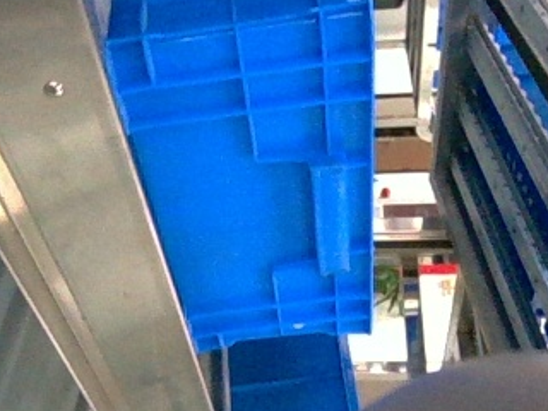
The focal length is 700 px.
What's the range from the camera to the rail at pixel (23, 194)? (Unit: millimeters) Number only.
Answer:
398
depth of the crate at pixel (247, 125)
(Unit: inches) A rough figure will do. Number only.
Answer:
18
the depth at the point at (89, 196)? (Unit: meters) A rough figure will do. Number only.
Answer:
0.40
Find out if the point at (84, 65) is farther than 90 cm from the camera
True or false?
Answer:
False
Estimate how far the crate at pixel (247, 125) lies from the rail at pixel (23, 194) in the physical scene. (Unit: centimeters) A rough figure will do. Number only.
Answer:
15
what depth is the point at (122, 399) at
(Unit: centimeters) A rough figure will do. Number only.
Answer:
55
